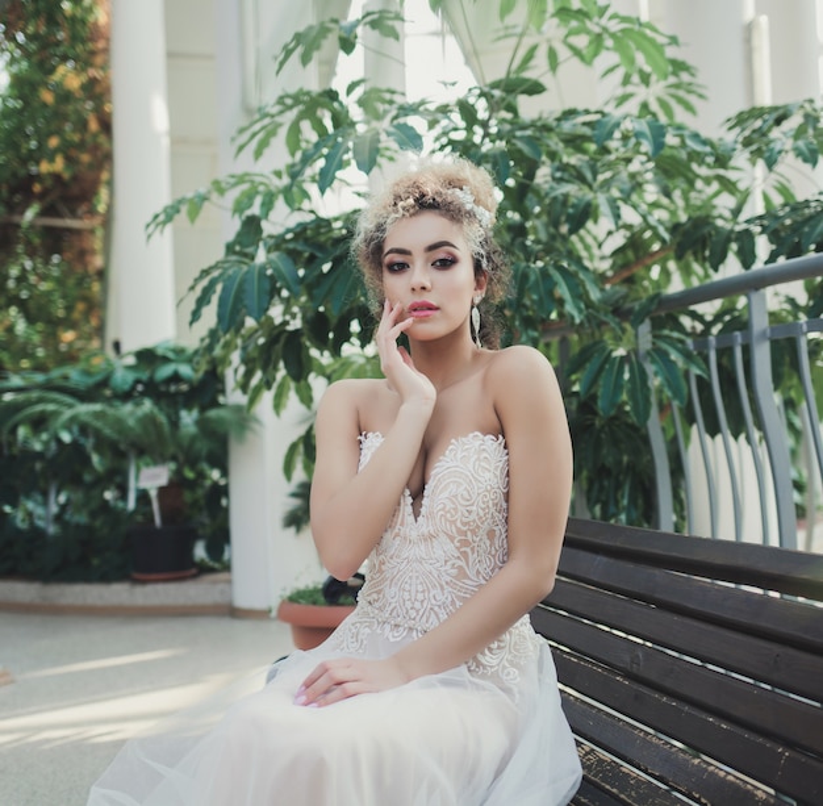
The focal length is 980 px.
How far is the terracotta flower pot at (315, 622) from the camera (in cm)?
355.2
